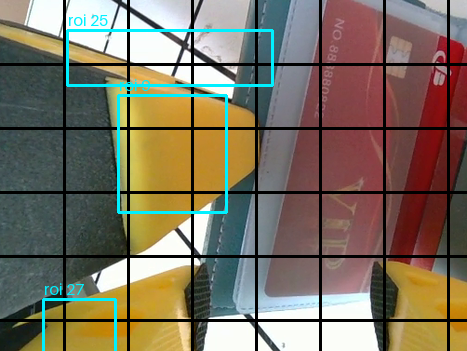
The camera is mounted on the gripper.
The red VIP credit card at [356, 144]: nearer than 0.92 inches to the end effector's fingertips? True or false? false
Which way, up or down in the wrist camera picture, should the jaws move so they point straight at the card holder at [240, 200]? It has to go up to point at the card holder at [240, 200].
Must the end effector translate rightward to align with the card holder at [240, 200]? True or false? false
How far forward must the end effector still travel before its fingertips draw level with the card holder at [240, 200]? Something like 0.4 inches.
